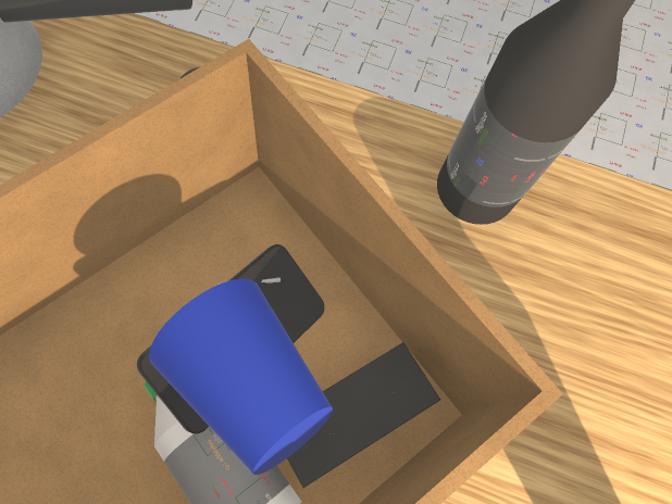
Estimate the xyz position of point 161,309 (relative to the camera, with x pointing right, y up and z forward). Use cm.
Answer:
(-15.0, -4.9, 50.6)

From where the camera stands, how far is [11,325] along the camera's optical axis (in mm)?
487

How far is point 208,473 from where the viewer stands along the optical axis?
0.407m

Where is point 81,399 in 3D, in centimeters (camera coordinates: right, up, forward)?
(-20.7, -11.9, 47.7)

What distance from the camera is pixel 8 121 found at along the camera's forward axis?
55.9 centimetres

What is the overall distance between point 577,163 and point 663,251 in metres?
0.111

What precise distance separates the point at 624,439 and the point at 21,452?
483 millimetres

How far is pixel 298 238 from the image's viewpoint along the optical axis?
53.6 cm

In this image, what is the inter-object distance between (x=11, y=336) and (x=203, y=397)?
0.248 meters

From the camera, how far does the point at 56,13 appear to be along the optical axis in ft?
1.612

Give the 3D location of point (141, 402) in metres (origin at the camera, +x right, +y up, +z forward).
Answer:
(-0.158, -0.122, 0.479)

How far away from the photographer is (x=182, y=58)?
59.7 cm

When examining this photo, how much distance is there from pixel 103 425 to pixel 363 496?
0.213 meters

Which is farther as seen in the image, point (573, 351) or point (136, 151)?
point (573, 351)

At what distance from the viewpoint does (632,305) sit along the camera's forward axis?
1.771 feet

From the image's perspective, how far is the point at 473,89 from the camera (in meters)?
1.701

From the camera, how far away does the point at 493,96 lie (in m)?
0.411

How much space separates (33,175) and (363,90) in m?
0.341

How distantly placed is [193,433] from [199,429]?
0.034ft
